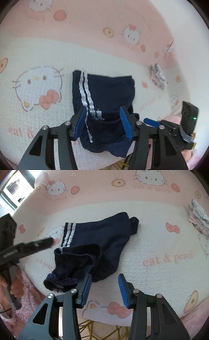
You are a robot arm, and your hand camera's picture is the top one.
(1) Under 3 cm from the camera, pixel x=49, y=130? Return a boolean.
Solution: False
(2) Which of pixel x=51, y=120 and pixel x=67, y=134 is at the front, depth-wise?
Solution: Pixel x=67, y=134
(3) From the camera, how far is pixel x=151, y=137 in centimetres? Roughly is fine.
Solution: 6 cm
